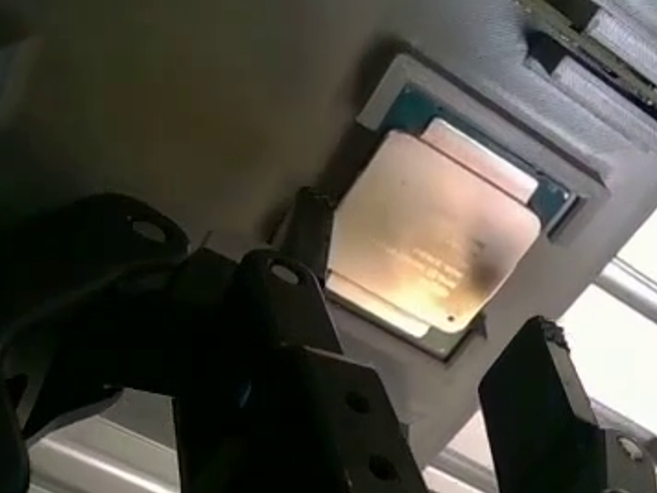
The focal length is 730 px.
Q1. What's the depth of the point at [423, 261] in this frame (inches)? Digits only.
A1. 6.7

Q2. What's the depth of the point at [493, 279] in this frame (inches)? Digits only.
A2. 6.7

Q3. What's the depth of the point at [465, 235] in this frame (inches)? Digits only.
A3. 6.5

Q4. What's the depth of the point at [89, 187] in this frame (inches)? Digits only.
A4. 7.3

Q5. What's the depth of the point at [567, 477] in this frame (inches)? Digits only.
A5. 4.4

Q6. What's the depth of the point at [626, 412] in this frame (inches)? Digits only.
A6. 8.3

